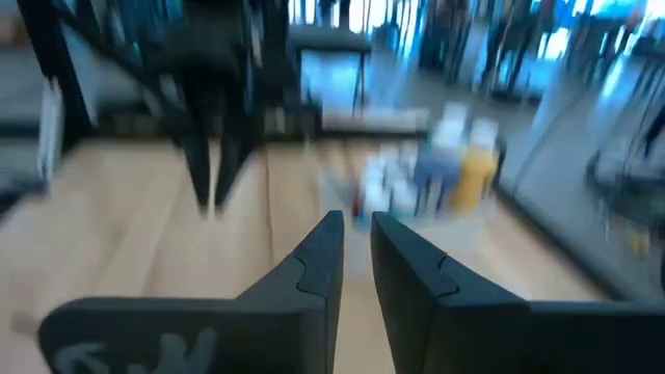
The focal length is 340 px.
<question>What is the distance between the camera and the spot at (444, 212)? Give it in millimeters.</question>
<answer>approximately 388 millimeters</answer>
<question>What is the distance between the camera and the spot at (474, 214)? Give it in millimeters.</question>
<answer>approximately 395 millimeters</answer>
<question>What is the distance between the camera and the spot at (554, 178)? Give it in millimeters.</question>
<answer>approximately 2512 millimeters</answer>
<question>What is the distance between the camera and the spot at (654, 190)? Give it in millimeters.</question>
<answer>approximately 2355 millimeters</answer>
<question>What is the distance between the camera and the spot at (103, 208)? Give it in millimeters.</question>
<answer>approximately 456 millimeters</answer>
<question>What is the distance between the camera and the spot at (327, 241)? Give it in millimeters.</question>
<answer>approximately 81 millimeters</answer>
